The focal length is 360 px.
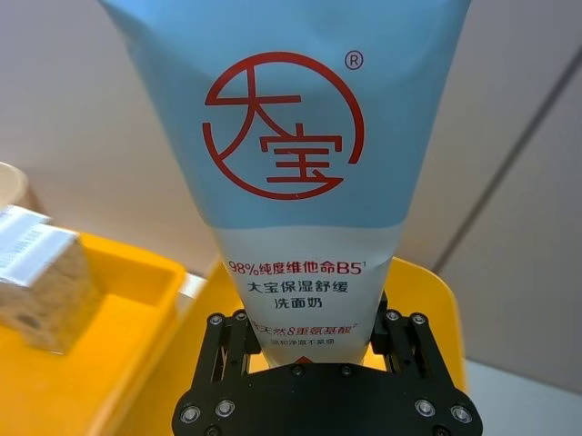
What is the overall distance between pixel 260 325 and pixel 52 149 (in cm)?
34.5

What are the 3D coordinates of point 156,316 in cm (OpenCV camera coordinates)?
(-11.3, 8.2, 29.6)

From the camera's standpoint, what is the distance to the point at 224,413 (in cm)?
10.7

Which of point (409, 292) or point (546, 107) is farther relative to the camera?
point (409, 292)

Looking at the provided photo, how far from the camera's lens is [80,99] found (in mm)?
314

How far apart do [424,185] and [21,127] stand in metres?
0.385

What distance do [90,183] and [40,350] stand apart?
0.167 metres

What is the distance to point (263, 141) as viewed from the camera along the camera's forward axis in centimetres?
8.0

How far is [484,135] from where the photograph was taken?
0.826 ft

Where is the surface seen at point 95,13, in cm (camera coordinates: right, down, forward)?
(-14.7, -15.3, 26.4)

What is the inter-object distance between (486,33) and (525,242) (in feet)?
0.571

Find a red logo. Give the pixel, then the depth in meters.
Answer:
[300, 183], 0.087 meters

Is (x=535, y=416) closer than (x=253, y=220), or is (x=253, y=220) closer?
(x=253, y=220)

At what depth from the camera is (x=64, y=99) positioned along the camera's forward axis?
0.318 m

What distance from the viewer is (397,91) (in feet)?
0.244

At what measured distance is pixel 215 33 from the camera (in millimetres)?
66

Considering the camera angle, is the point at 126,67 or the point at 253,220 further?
the point at 126,67

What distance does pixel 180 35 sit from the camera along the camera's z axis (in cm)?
6.6
